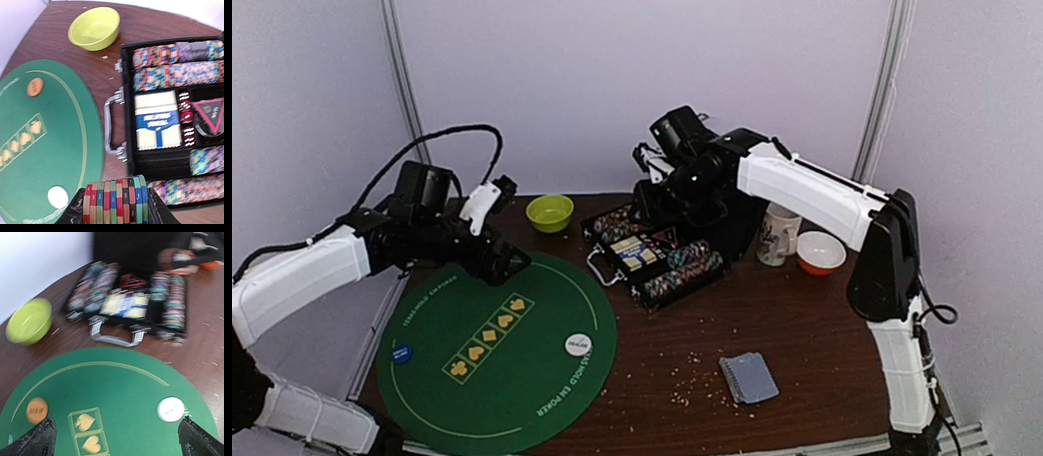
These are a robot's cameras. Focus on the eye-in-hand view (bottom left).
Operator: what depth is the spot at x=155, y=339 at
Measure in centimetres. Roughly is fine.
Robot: roughly 34 centimeters
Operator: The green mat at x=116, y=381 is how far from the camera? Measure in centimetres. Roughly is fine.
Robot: roughly 30 centimeters
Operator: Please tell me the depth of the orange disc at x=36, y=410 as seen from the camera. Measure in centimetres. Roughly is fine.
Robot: roughly 28 centimeters
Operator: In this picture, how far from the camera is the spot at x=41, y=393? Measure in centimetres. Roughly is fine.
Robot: roughly 29 centimeters
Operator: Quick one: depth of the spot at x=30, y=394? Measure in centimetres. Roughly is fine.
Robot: roughly 29 centimeters
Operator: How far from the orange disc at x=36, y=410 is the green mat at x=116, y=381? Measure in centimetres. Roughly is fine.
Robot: roughly 18 centimeters
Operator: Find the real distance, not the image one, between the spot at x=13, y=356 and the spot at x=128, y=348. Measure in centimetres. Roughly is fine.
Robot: roughly 28 centimeters
